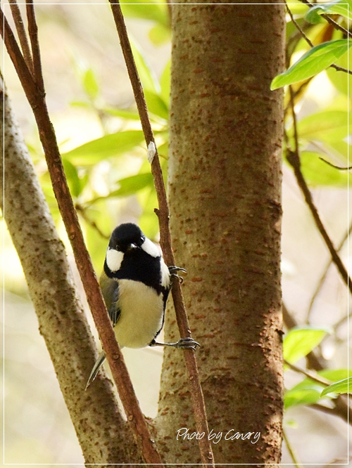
Does the width of the bird seen at column 136, row 291 exceed 15 cm?
No.
What depth would a depth sensor at the camera report for the green leaf seen at column 105, row 147?
61 cm.
Work out how far the bird seen at column 136, row 291 is from the camera's viewpoint.
56 cm.
